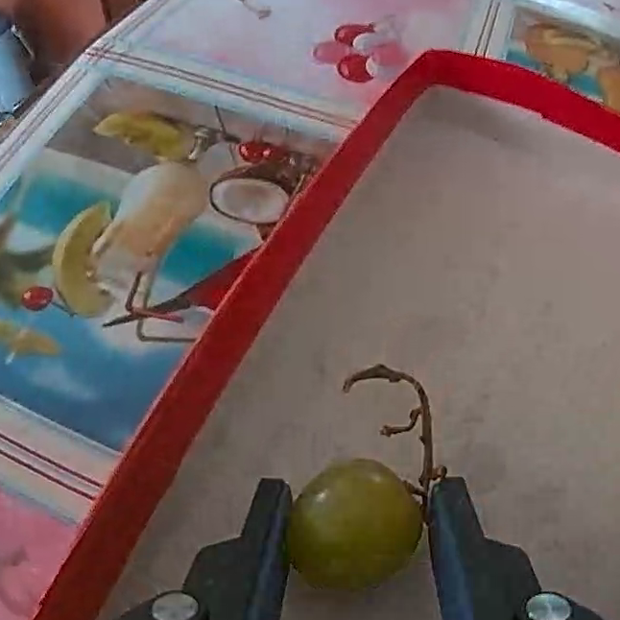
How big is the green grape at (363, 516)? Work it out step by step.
Actual size ~ 2.7 cm
Edge pixels: (303, 577), (400, 480)
Size in the image = sqrt((400 - 303)**2 + (577 - 480)**2) = 137 px
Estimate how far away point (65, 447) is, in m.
0.132
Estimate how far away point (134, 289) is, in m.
0.156
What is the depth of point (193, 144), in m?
0.185
